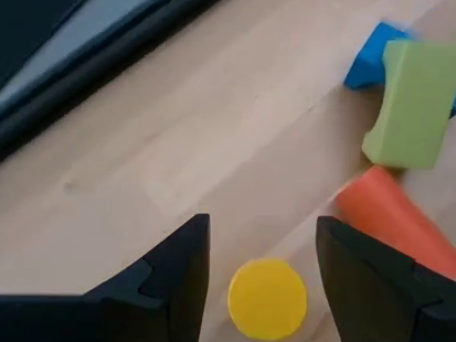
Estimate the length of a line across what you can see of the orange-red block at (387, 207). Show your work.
Actual span ≈ 5.3 cm
Opposite edges: (347, 185), (450, 242)
Apparent span = √((450 - 347)² + (242 - 185)²) = 118 px
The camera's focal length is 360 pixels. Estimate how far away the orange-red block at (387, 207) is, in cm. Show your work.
Depth = focal length × actual span / apparent span = 360 × 5.3 / 118 = 16.2 cm
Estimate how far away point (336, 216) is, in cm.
19.8
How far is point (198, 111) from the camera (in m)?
0.222
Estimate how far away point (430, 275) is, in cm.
6.8
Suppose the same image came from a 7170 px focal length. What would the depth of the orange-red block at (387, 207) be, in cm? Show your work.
Depth = focal length × actual span / apparent span = 7170 × 5.3 / 118 = 322.0 cm
